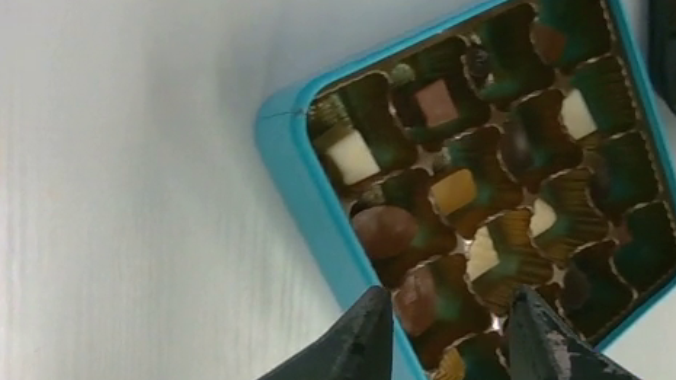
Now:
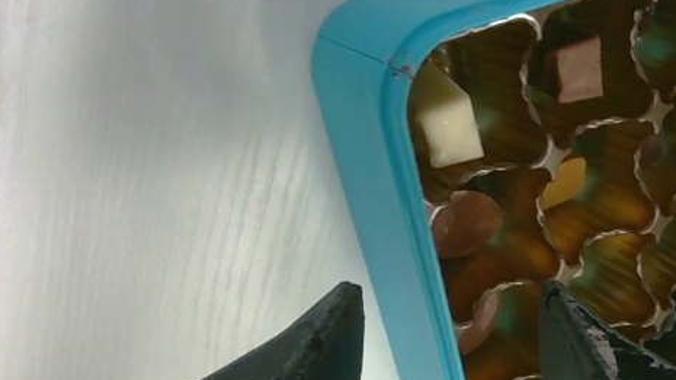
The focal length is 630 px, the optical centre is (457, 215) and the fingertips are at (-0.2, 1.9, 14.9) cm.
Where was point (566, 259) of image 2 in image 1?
[468, 240]
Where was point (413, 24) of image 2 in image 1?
[302, 85]
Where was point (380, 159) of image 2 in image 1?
[309, 188]
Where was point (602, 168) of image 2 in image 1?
[487, 175]
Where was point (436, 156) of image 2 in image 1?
[346, 177]
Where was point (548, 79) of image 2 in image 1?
[416, 114]
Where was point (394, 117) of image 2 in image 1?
[307, 152]
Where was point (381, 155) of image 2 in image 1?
[309, 185]
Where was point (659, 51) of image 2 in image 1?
[509, 87]
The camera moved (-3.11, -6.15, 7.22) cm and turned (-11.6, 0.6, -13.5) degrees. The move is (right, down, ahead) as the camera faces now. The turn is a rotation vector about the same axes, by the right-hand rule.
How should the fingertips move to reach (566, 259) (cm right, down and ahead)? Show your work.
Same point in image 1: (468, 240)
Lens distortion: small
Corrected for the turn = (468, 240) rotated by (11.6, -0.6, 13.5) degrees = (470, 114)
Parallax in y = 114 - 259 = -145 px
Pixels from centre = 114 - 215 = -101 px
Depth = (focal length · move down - pixels from centre · move ahead) / parallax = (630 · (-6.15) - (-101) · 7.22) / (-145) = (-3874.5 - (-729.22)) / (-145) = -3145.28 / (-145) = 21.7 cm
Right of the camera = (x - centre x) · depth / focal length = (566 - 457) · 21.7 / 630 = 3.8 cm
Down from the camera = (y - centre y) · depth / focal length = (259 - 215) · 21.7 / 630 = 1.5 cm
From the fingertips = (right, down, depth) - fingertips = (3.8, 1.5, 21.7) - (-0.2, 1.9, 14.9) = (4.0, -0.4, 6.8) cm
Is that point where the fingertips would close? no
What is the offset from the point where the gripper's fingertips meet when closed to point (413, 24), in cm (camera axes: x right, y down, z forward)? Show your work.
Same point in image 1: (302, 85)
Lens distortion: small
Corrected for the turn = (302, 85) rotated by (11.6, -0.6, 13.5) degrees = (337, -92)
Parallax in y = -92 - 24 = -116 px
Pixels from centre = -92 - 215 = -307 px
Depth = (focal length · move down - pixels from centre · move ahead) / parallax = (630 · (-6.15) - (-307) · 7.22) / (-116) = (-3874.5 - (-2216.54)) / (-116) = -1657.96 / (-116) = 14.3 cm
Right of the camera = (x - centre x) · depth / focal length = (413 - 457) · 14.3 / 630 = -1.0 cm
Down from the camera = (y - centre y) · depth / focal length = (24 - 215) · 14.3 / 630 = -4.3 cm
From the fingertips = (right, down, depth) - fingertips = (-1.0, -4.3, 14.3) - (-0.2, 1.9, 14.9) = (-0.8, -6.2, -0.6) cm
Is that point where the fingertips would close? no
